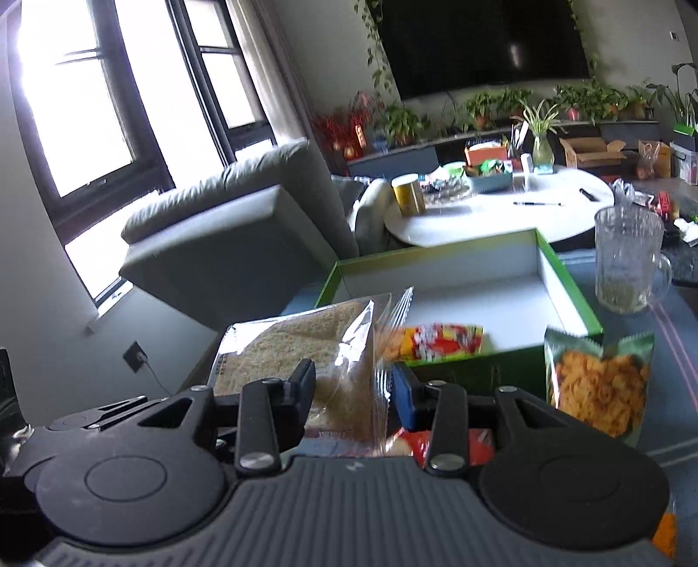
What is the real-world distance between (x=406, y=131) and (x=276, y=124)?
94.7 centimetres

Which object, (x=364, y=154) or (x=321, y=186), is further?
(x=364, y=154)

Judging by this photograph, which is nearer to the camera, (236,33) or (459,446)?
(459,446)

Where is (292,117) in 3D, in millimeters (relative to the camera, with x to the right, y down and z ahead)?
(-441, -1265, 2110)

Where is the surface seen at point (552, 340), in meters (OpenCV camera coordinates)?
(0.146, 0.037, 0.203)

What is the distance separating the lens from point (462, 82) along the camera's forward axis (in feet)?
6.470

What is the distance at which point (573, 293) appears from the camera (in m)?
0.257

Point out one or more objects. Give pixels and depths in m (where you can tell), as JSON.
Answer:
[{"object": "open green box", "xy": [568, 282], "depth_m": 0.269}, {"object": "glass pitcher", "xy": [628, 261]}, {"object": "toast packet", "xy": [300, 349]}]

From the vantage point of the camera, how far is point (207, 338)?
4.479ft

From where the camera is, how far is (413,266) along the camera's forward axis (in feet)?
1.403

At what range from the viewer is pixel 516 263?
0.394m

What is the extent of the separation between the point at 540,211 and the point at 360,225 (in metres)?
0.504

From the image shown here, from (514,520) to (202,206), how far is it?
0.727 meters

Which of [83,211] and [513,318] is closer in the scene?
[513,318]

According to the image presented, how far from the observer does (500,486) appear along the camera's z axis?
0.046m

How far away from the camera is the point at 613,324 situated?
267 millimetres

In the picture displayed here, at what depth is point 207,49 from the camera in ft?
5.062

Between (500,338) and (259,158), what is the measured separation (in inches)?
22.19
